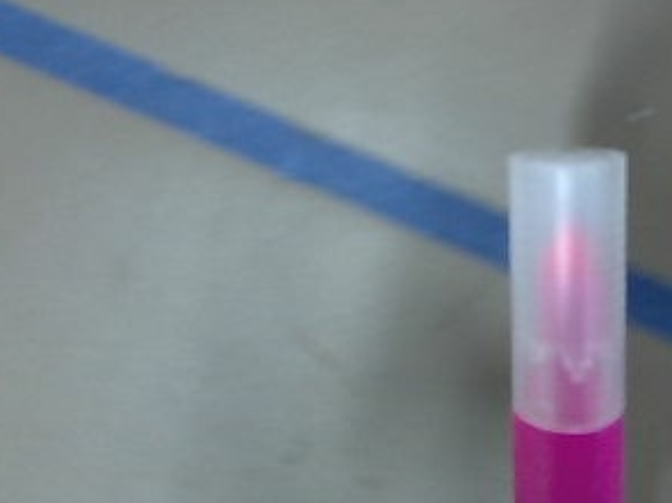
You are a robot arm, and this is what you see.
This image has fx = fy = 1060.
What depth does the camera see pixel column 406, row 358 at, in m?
Somewhere near 0.21 meters.
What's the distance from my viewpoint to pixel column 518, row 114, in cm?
Depth: 20 centimeters.
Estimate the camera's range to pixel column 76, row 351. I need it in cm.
It's about 23 centimeters away.
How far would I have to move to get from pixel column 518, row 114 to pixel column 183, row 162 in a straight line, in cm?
My estimate is 7 centimeters.
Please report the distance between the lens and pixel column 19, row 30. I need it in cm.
Roughly 22 centimeters.
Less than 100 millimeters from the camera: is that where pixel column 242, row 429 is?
no
